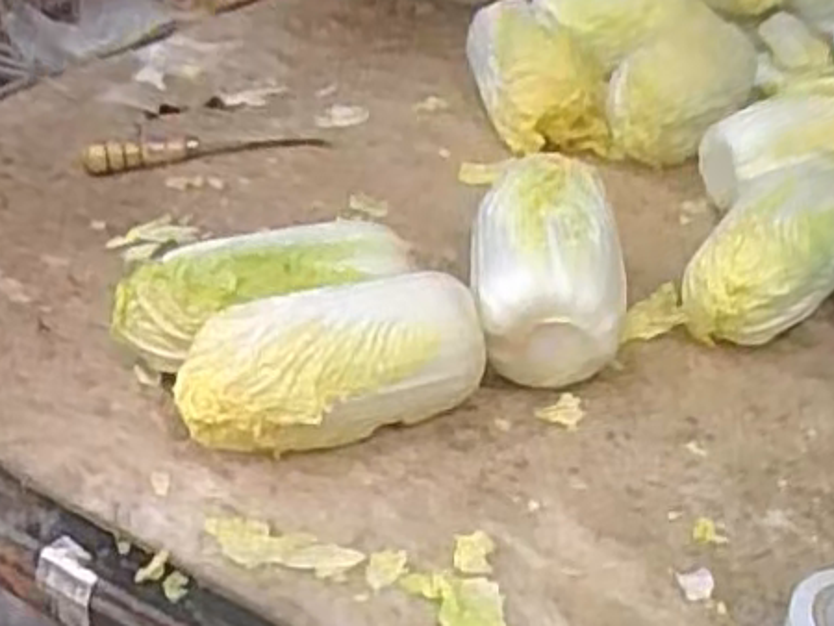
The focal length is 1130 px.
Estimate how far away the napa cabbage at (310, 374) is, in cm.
66.0
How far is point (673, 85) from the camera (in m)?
0.96
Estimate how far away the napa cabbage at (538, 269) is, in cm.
75.6
